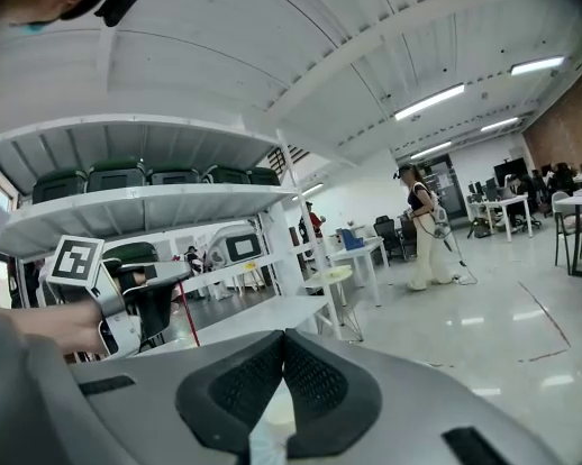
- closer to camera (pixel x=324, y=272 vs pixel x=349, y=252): pixel x=324, y=272
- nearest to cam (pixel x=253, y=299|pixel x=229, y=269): pixel x=229, y=269
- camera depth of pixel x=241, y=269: 0.80 m
